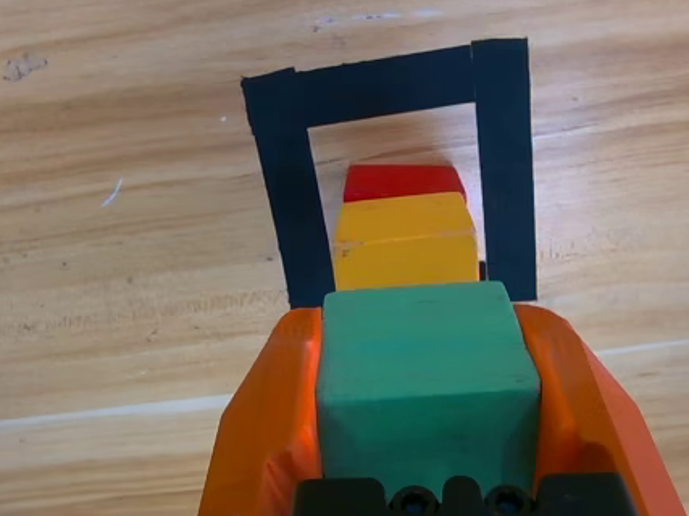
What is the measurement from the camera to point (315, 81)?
232 millimetres

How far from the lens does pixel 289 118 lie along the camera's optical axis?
237 millimetres

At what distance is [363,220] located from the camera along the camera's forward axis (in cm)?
18.3

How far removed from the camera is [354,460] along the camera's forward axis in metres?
0.116

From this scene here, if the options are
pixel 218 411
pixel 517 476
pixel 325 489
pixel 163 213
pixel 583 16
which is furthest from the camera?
pixel 218 411

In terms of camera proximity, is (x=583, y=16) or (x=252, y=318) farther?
(x=252, y=318)

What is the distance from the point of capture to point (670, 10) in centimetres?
21.6

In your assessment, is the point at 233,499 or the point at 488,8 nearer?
the point at 233,499

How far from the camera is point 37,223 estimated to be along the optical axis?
257 mm

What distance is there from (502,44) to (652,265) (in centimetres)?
10.7

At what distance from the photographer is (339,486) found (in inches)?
3.14

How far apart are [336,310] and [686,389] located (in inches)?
8.29

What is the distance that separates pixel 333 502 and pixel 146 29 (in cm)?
19.9

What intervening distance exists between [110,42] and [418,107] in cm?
11.1

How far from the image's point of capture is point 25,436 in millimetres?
295

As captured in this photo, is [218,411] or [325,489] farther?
[218,411]

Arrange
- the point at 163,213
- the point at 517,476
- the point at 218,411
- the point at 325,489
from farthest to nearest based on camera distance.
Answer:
1. the point at 218,411
2. the point at 163,213
3. the point at 517,476
4. the point at 325,489

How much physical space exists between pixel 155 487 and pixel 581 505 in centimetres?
26.9

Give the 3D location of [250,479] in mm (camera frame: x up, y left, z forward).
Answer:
(-33, 14, 92)

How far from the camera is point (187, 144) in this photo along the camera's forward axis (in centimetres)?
24.2

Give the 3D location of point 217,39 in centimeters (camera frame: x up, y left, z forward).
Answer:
(7.6, 4.4, 22.9)

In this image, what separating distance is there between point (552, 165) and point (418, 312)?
0.437 ft

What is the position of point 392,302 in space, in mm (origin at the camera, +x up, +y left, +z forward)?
(-9, -10, 133)
